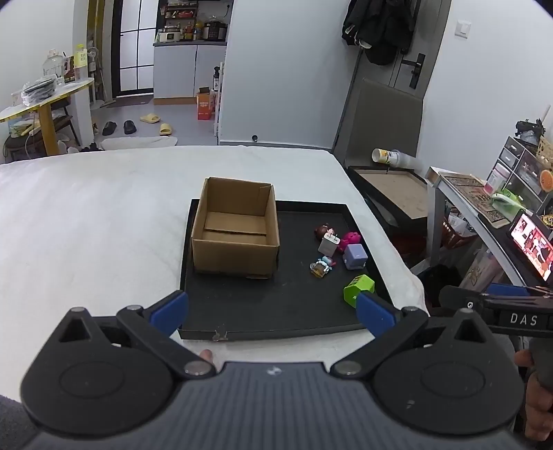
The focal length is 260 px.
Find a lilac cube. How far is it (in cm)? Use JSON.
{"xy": [354, 257], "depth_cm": 53.0}
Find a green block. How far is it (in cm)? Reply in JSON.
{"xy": [359, 283], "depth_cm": 47.0}
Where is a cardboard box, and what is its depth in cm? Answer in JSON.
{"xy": [235, 230], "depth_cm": 56.9}
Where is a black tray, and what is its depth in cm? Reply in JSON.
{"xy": [294, 303], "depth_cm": 47.2}
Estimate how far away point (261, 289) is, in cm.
48.3
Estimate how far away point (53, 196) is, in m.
0.576
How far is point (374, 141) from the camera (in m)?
1.025
